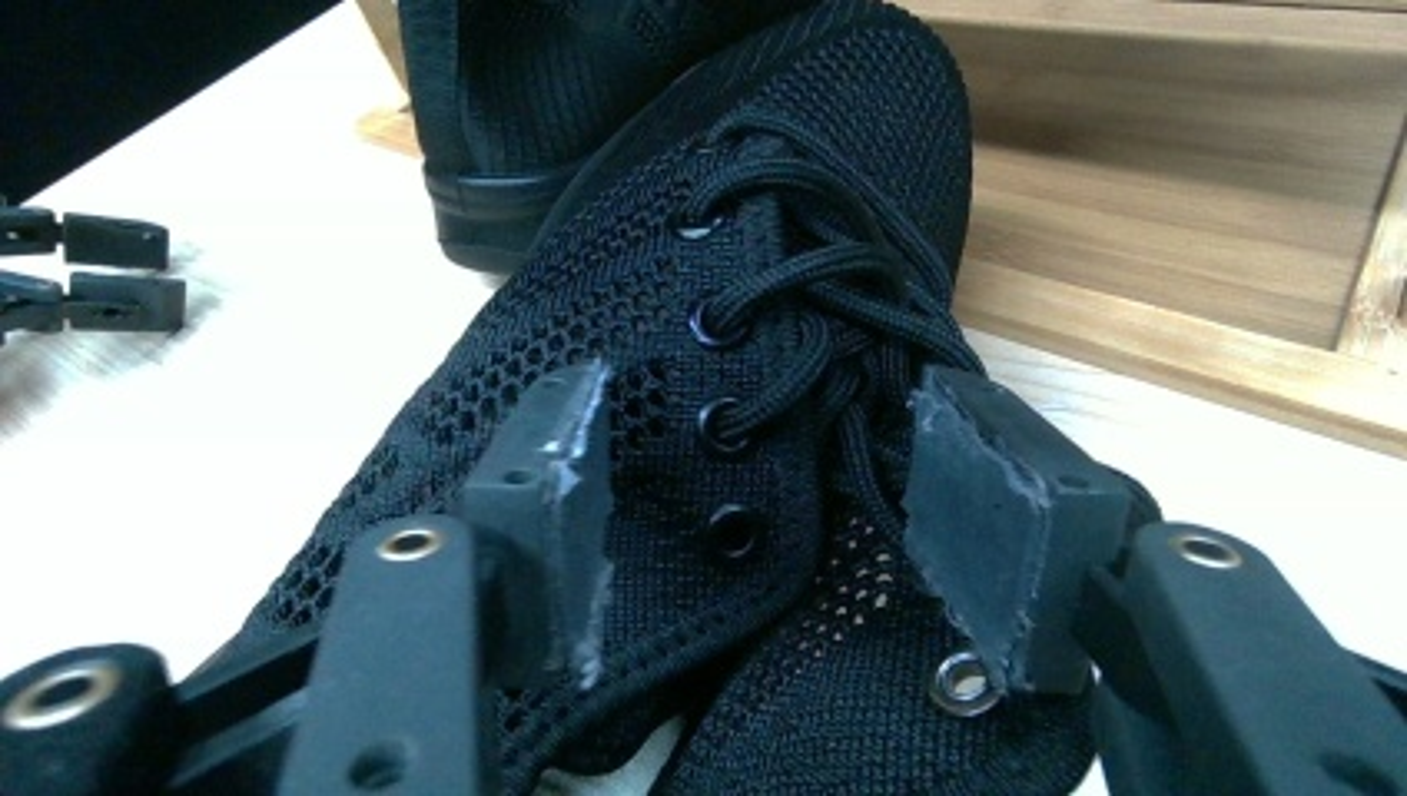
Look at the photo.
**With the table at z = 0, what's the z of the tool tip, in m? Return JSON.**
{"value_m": 0.082}

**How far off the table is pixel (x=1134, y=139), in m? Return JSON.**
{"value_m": 0.000}

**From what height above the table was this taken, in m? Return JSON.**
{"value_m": 0.175}

